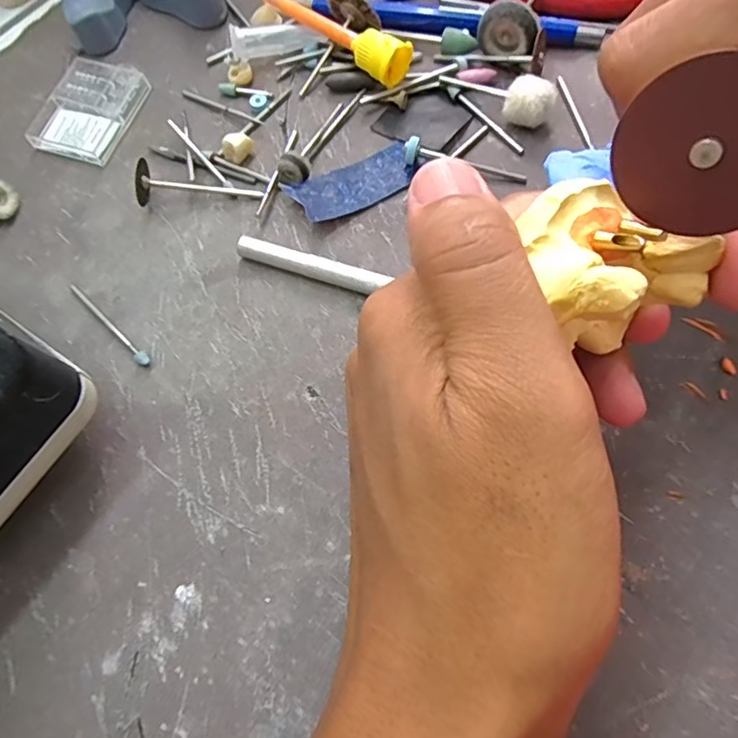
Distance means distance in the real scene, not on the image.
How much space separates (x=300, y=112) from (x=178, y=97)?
0.05 metres

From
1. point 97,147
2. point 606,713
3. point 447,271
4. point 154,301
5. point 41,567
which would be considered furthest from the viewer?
point 97,147

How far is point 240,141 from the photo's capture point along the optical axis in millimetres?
212

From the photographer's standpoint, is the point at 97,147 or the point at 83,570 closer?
the point at 83,570

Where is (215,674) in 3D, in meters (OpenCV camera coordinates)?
(-0.044, 0.087, 0.155)

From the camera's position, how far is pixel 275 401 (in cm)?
18.3

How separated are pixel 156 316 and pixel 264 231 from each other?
50 millimetres

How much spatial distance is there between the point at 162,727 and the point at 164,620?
27mm

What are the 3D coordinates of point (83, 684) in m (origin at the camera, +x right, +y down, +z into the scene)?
(-0.081, 0.090, 0.156)

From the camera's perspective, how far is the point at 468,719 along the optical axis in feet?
0.31

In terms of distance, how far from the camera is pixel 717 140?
98 millimetres

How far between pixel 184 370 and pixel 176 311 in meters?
0.02

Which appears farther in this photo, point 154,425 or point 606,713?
point 154,425

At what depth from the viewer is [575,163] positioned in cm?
18.8

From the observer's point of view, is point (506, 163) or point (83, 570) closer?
point (83, 570)

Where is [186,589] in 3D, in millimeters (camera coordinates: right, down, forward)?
(-55, 66, 164)

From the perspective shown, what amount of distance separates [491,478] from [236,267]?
140mm

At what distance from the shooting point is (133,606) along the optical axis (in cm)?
16.2

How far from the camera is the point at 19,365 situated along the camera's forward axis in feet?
0.45

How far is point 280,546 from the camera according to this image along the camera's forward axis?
16.7cm

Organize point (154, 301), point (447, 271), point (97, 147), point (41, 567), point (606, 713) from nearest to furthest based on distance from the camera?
point (447, 271) → point (606, 713) → point (41, 567) → point (154, 301) → point (97, 147)

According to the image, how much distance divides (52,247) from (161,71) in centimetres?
9.2

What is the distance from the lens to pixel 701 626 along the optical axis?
0.501 ft
